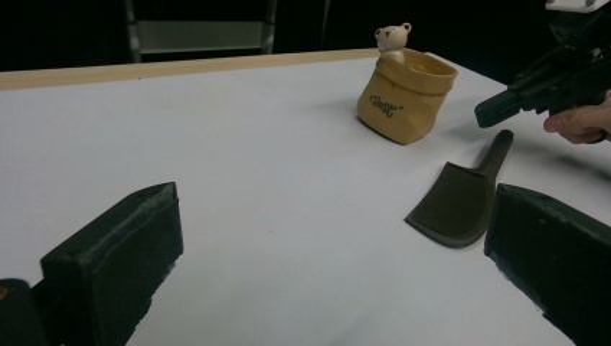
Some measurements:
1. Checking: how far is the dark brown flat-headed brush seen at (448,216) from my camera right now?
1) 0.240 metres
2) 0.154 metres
1
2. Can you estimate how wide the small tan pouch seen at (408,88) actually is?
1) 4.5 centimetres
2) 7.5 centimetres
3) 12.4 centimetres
2
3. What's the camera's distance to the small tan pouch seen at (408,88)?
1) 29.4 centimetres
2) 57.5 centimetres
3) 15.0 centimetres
1
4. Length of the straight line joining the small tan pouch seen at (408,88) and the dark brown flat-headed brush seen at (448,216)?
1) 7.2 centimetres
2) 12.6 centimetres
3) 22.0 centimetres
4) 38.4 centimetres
2
